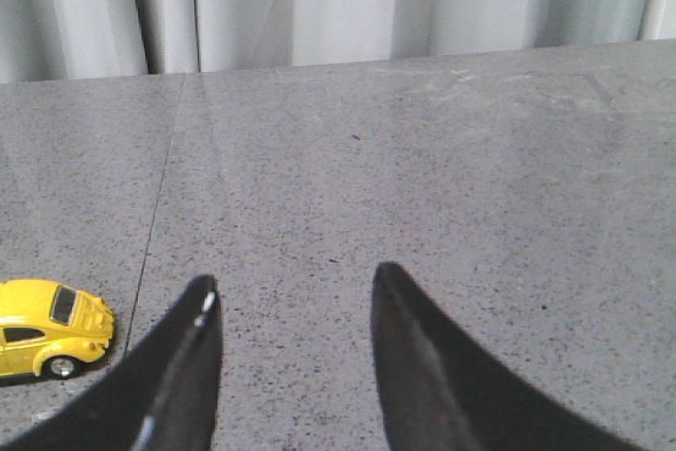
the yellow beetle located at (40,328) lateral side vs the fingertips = left
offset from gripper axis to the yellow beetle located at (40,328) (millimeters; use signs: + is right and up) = -130, -121
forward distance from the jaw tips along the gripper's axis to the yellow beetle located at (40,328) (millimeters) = 156
